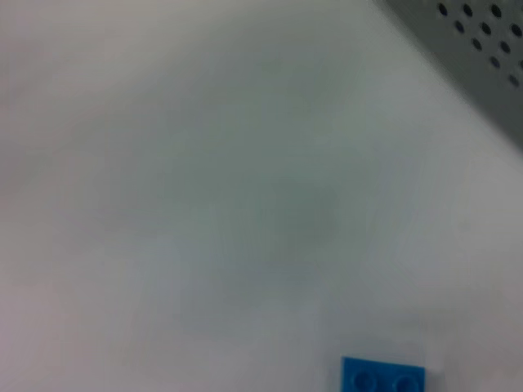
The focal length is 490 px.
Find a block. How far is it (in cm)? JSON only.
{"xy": [383, 377], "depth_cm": 19.7}
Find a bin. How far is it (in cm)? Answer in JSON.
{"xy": [479, 45], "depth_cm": 19.3}
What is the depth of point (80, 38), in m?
0.262
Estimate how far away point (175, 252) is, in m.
0.224
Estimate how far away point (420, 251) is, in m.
0.217
